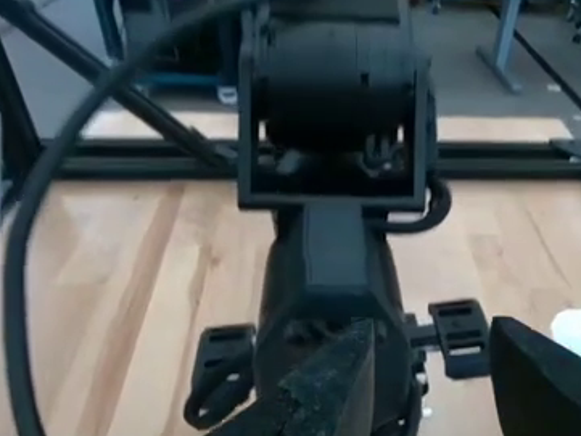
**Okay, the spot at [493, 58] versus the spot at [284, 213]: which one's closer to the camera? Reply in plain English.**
Of the spot at [284, 213] and the spot at [493, 58], the one nearer the lens is the spot at [284, 213].

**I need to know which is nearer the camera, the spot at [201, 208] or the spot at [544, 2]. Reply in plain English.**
Looking at the spot at [201, 208] and the spot at [544, 2], what sits nearer the lens is the spot at [201, 208].

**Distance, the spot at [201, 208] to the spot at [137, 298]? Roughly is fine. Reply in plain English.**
Taking depth into account, the spot at [201, 208] and the spot at [137, 298] are 6 inches apart.

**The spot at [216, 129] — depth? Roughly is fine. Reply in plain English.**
Seen from the camera, the spot at [216, 129] lies at a depth of 30 inches.

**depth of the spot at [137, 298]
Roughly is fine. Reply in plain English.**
The spot at [137, 298] sits 20 inches from the camera.

